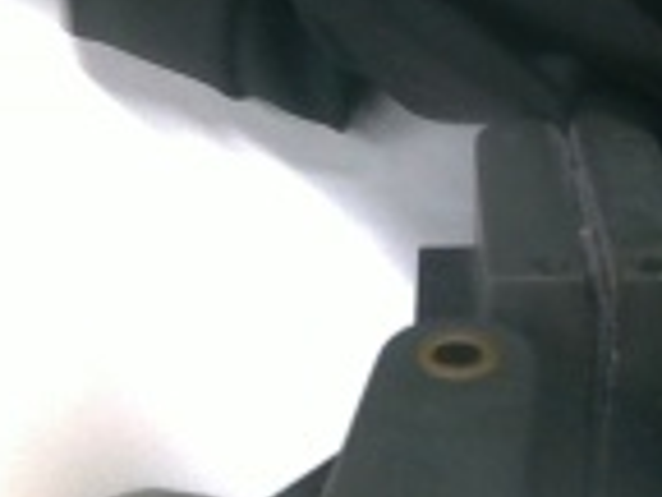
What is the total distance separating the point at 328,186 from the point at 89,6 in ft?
0.161

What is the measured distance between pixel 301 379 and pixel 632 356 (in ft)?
0.197

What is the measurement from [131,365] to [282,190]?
0.098 feet

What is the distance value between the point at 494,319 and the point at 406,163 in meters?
0.056

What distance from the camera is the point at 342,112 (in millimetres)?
133

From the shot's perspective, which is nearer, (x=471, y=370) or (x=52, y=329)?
(x=471, y=370)

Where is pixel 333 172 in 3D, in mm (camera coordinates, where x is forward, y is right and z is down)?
(138, 1, -11)

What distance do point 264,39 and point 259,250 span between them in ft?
0.096

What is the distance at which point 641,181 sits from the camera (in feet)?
0.278

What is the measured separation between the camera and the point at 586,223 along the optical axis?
0.271 feet

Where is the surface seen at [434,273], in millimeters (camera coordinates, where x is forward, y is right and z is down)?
(89, 9, 2)

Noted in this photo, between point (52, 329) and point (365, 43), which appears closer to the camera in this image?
point (365, 43)

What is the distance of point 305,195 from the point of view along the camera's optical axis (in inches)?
5.48

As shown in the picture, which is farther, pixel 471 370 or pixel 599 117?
pixel 599 117

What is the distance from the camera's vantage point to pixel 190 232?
14.1 centimetres

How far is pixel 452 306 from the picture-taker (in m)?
0.086

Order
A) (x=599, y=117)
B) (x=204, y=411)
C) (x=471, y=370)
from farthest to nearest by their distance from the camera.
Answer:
(x=204, y=411) > (x=599, y=117) > (x=471, y=370)

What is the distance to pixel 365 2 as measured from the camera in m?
0.108

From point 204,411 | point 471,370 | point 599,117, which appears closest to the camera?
point 471,370

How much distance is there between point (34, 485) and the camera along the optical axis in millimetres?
130

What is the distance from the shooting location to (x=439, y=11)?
10.2cm

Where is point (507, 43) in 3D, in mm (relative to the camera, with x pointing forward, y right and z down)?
(102, 19, -21)
